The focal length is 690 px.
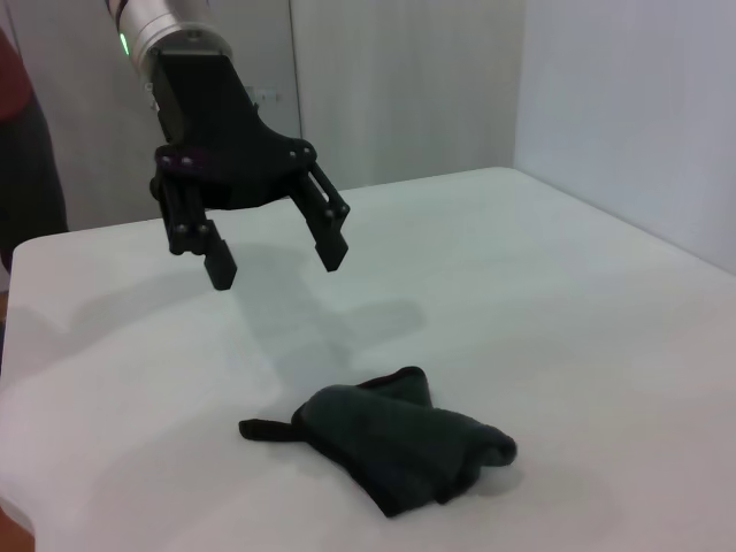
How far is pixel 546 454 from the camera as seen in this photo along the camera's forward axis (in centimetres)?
42.1

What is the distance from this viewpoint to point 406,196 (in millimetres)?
831

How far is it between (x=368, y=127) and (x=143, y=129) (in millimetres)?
687

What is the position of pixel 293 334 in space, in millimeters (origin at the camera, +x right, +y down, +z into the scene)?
(-65, 44, 553)

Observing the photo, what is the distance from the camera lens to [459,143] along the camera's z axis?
1228mm

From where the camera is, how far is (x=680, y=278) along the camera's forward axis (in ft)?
2.061

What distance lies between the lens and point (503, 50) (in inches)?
41.75

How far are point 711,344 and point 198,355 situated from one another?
0.387 meters

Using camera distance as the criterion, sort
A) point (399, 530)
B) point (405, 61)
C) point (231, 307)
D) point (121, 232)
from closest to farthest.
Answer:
point (399, 530), point (231, 307), point (121, 232), point (405, 61)

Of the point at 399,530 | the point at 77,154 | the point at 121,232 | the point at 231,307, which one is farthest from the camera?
the point at 77,154

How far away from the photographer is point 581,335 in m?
0.545

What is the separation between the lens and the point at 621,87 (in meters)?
0.722

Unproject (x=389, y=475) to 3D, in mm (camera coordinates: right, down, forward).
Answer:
(7, 107, 379)

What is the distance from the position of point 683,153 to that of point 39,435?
1.924ft

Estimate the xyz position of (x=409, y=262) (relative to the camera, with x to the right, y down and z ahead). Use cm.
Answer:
(3.3, -1.5, 66.5)

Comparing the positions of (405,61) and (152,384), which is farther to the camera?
(405,61)

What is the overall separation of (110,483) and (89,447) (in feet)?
0.132

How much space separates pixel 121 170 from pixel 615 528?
1854 mm

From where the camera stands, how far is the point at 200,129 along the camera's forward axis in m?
0.362

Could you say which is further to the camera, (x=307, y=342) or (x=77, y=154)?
(x=77, y=154)

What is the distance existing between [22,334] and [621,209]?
58.7 cm

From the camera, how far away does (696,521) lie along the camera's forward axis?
37.3cm

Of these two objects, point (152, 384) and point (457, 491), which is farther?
point (152, 384)
